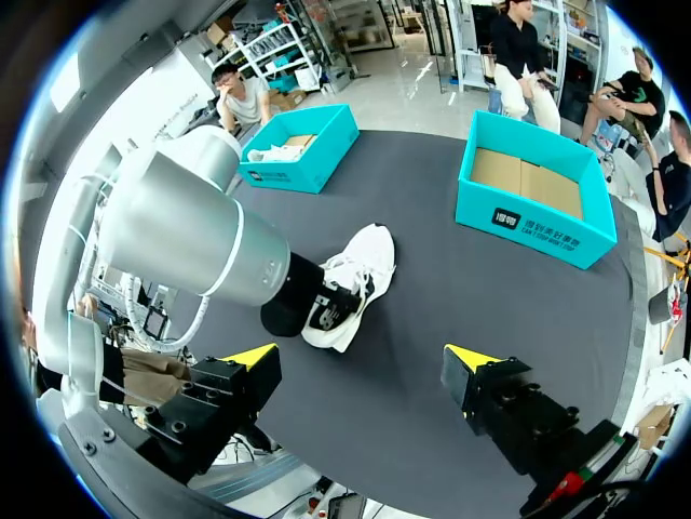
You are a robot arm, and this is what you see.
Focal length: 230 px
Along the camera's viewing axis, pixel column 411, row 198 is 54.9 centimeters out.
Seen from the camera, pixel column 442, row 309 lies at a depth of 42.6 centimeters.
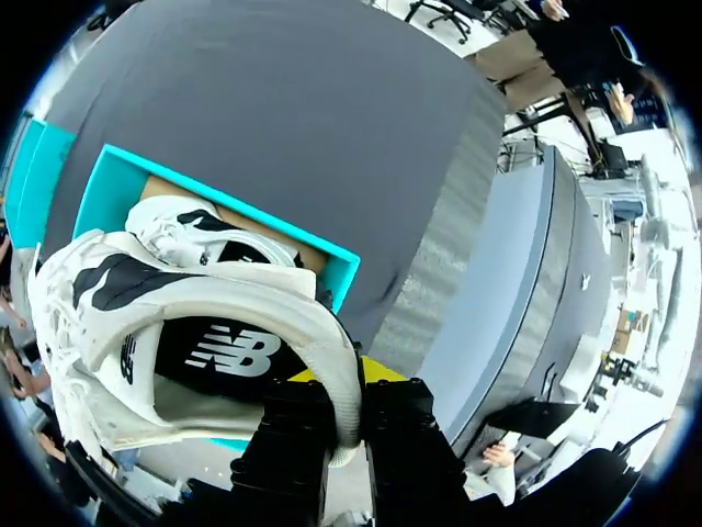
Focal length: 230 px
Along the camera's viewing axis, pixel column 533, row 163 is 104.3 centimeters out.
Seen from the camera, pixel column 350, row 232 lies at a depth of 36.1 centimeters.
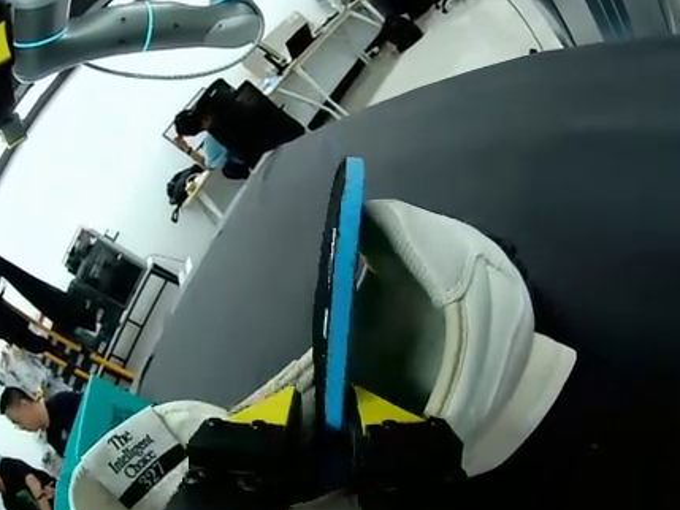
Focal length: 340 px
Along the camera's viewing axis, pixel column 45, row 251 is 207.7 centimeters out.
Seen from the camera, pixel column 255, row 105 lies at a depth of 195.8 centimeters.
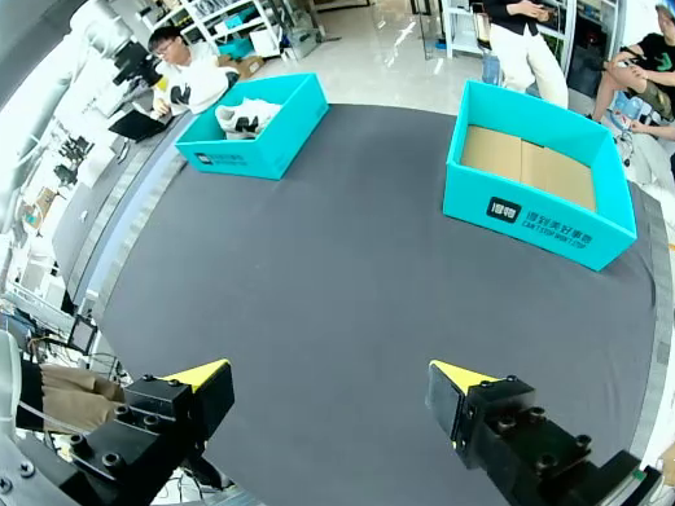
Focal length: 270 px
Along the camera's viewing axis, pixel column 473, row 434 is 6.8 centimeters out.
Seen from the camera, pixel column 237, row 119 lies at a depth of 71.3 centimeters.
